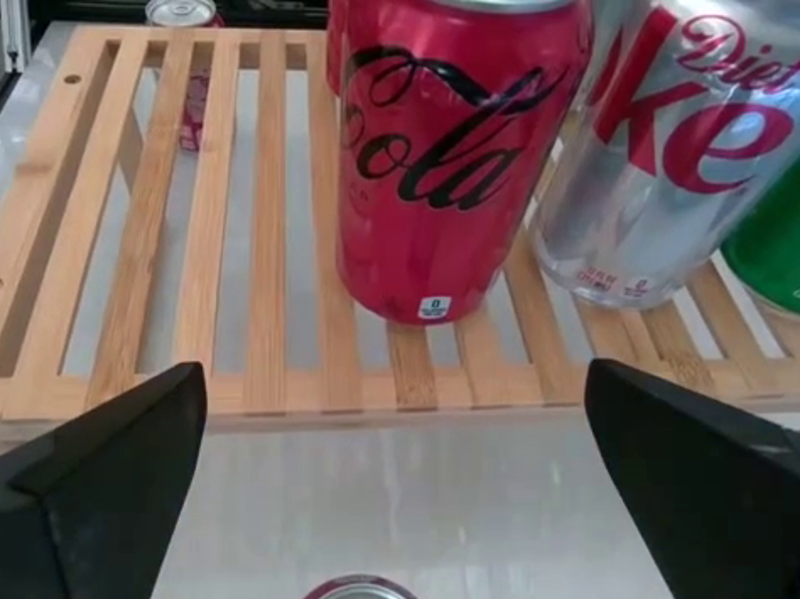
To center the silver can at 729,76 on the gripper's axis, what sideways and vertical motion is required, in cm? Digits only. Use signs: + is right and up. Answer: (8.8, 6.1)
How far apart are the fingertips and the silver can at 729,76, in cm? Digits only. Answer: 12.1
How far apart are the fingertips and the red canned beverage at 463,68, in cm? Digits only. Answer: 7.5
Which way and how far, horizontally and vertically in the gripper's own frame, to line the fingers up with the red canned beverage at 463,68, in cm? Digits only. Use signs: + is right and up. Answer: (1.6, 6.2)
